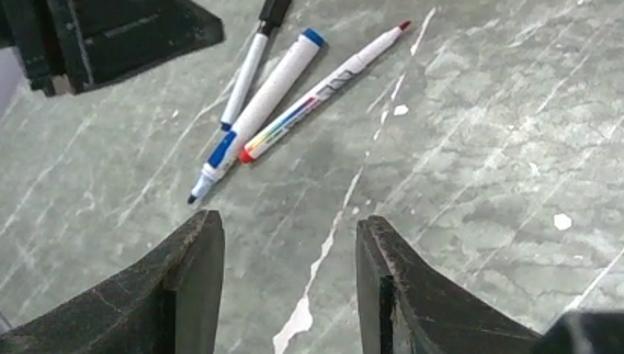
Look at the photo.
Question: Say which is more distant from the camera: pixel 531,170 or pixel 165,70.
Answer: pixel 165,70

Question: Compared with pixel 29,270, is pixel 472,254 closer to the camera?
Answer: yes

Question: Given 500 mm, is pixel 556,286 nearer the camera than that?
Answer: yes

